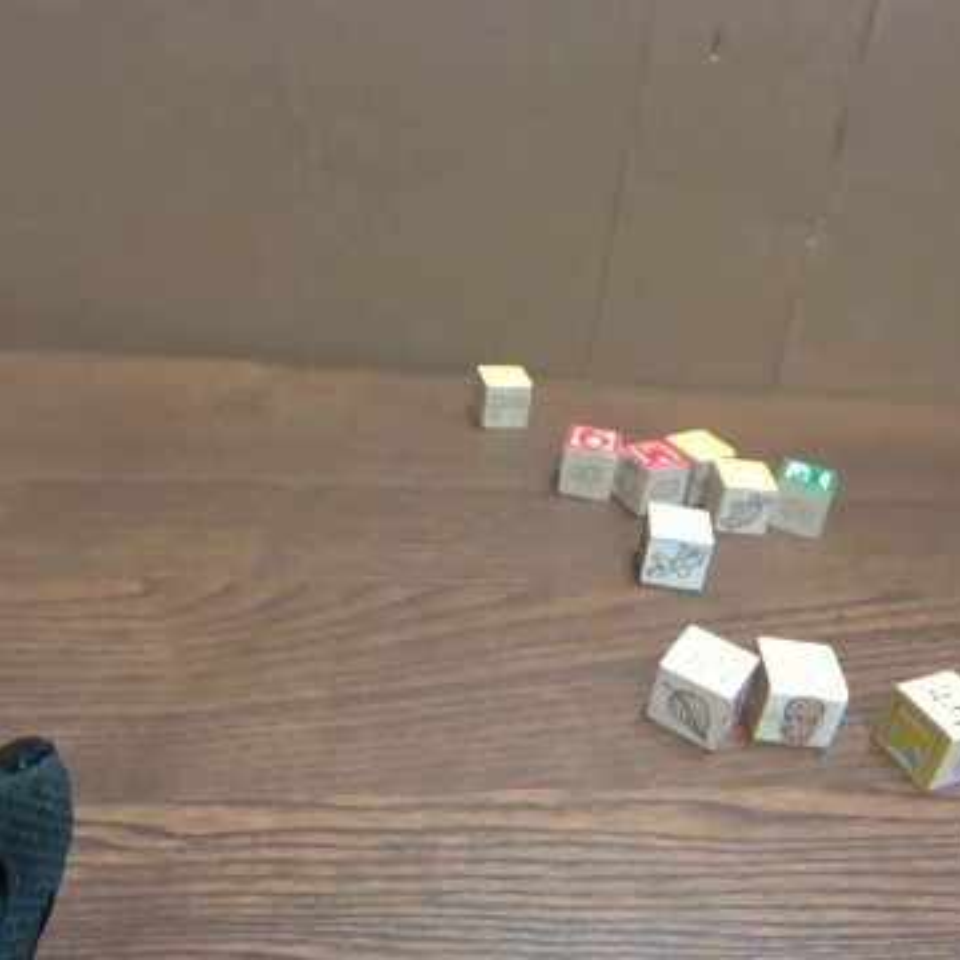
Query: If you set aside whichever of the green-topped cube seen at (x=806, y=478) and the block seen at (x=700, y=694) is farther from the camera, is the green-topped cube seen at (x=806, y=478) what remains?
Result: No.
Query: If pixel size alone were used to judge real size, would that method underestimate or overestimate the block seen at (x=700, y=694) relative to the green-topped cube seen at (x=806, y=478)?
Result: Overestimate.
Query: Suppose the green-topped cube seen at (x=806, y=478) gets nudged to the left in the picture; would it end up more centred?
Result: Yes.
